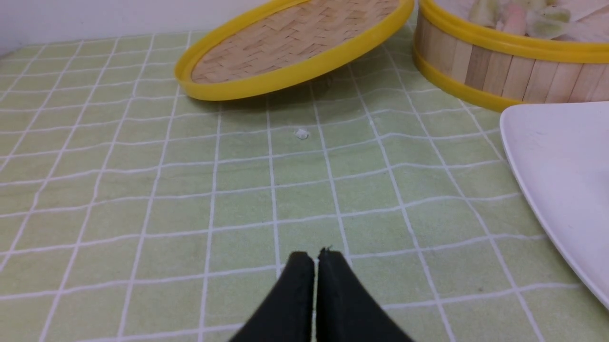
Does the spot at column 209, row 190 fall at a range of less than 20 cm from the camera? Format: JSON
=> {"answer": false}
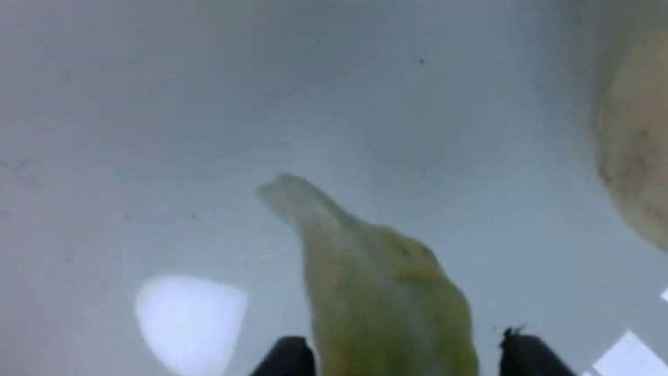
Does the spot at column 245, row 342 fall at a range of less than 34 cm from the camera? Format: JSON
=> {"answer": true}
